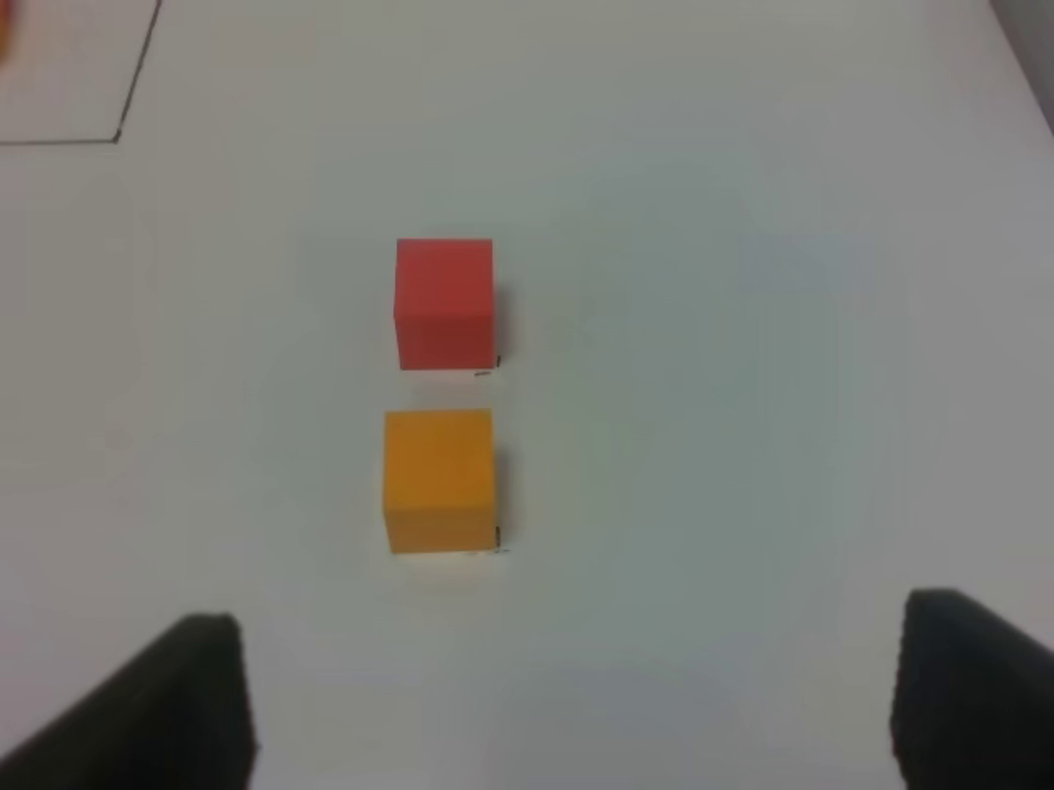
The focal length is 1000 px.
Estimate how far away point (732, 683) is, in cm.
36.4
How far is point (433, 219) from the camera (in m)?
0.493
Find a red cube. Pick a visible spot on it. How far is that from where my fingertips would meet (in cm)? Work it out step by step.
Where the fingertips would meet: at (551, 646), depth ~ 12.0 cm
Red cube: at (447, 300), depth ~ 41.2 cm
Ahead = object depth - fingertip depth = 41.2 - 12.0 = 29.2 cm
Right of the fingertips ~ -3.7 cm
Down from the fingertips ~ -7.0 cm
Straight-line distance = sqrt(ahead**2 + right**2 + down**2) = sqrt(29.2**2 + (-3.7)**2 + (-7.0)**2) = 30.3 cm
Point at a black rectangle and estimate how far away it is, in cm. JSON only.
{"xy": [60, 74], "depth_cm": 54.5}
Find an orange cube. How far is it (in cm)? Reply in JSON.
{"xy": [440, 479], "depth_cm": 36.4}
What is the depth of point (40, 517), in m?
0.392
